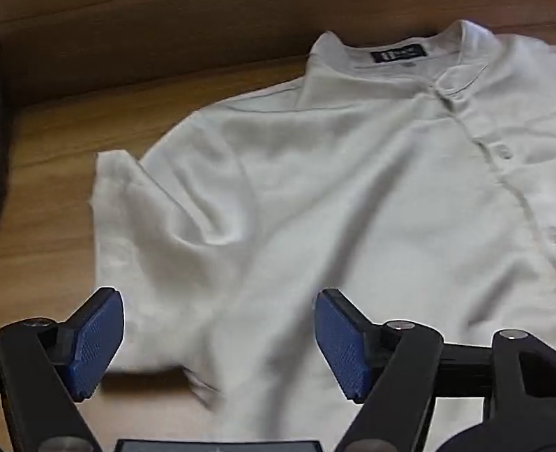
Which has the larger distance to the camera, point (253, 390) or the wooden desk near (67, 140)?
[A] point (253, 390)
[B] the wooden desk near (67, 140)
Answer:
[B]
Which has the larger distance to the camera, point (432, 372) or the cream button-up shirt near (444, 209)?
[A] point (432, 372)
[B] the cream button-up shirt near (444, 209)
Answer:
[B]
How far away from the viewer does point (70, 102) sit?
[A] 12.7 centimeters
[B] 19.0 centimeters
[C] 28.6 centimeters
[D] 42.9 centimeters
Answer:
[D]
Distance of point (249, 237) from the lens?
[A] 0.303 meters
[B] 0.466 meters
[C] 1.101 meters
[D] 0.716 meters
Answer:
[A]
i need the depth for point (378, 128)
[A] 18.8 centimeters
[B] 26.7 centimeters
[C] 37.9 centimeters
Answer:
[C]
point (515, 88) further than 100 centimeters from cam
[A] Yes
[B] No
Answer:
[B]
